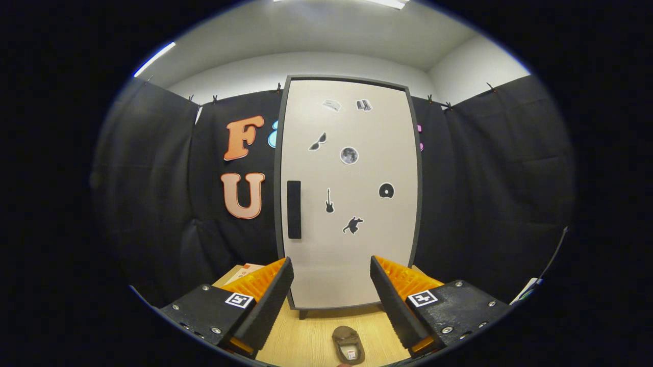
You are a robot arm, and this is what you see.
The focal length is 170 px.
Q: Is the point at (447, 213) in excess of 2000 millimeters from the lens? (Y/N)
A: N.
Q: Is the dark round badge @ (386, 190) out past 200 millimeters from the camera? (Y/N)
A: Y.
Q: Between the point at (437, 143) and the black guitar @ (330, 201), which is at greater depth?
A: The point at (437, 143).
Q: Does the camera see the point at (223, 175) at a greater distance than the point at (371, 105)? (Y/N)
A: Y.
Q: If I'm looking through this camera, how far away is the point at (306, 81)?
A: Roughly 361 millimeters.
